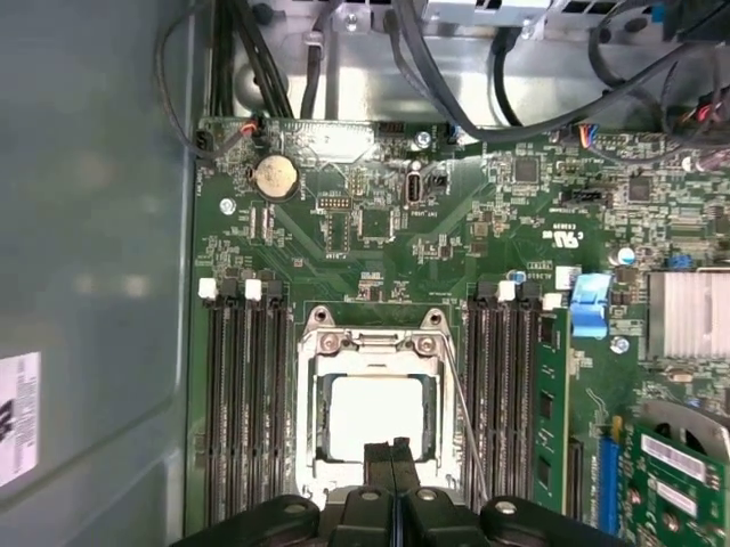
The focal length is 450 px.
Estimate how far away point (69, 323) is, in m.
0.127
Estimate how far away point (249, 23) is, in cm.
22.6
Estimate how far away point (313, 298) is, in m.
0.219
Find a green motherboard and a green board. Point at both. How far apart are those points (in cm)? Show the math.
Green motherboard: pixel (389, 230), depth: about 22.1 cm
Green board: pixel (346, 245), depth: about 22.0 cm
Gap in the image plane: about 2.2 cm
Depth gap = 22.1 - 22.0 = 0.1 cm
Distance = sqrt(gap in the image plane^2 + depth gap^2) = sqrt(2.2^2 + 0.1^2) = 2.2 cm
